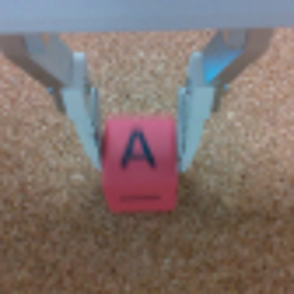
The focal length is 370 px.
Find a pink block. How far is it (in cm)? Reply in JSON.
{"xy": [141, 155], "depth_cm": 17.6}
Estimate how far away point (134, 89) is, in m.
0.244
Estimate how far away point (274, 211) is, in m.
0.194
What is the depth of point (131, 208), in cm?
18.9
